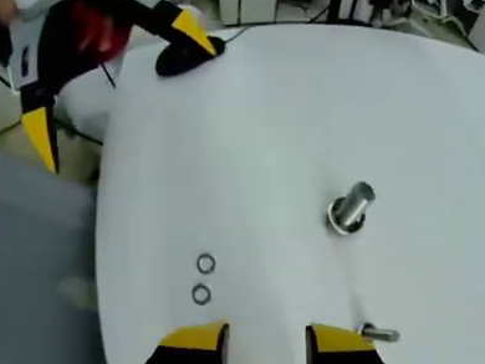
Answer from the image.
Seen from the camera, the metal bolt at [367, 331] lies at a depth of nineteen centimetres.
